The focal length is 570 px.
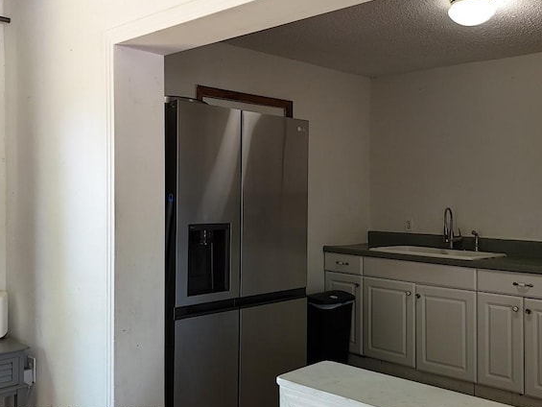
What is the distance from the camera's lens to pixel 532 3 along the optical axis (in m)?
2.85

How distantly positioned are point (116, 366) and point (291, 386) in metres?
1.19

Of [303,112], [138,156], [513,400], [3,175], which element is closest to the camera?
[138,156]

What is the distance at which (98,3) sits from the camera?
2228 mm

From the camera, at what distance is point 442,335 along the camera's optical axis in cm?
371

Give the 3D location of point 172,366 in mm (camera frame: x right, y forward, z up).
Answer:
(-438, 2540, -720)

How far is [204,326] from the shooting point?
265 cm

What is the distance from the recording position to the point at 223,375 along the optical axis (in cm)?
274

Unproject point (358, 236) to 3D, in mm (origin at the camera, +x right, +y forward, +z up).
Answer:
(730, 4770, -276)

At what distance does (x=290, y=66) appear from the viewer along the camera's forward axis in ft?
13.7

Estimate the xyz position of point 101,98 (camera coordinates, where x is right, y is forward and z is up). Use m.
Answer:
(-0.66, 2.21, 0.41)

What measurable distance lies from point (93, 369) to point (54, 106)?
1.13 m

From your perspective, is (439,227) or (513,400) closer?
(513,400)

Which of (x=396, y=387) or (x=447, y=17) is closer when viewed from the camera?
(x=396, y=387)

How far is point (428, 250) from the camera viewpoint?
4304 millimetres

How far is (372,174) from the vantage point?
4861 mm

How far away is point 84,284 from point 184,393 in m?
0.69

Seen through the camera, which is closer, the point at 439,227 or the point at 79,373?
the point at 79,373

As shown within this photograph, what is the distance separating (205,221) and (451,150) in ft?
7.96

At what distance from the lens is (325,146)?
4.47m

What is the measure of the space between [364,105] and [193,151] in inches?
100

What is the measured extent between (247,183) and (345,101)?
2.05 m

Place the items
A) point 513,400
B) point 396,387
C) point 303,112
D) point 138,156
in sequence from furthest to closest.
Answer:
point 303,112
point 513,400
point 138,156
point 396,387
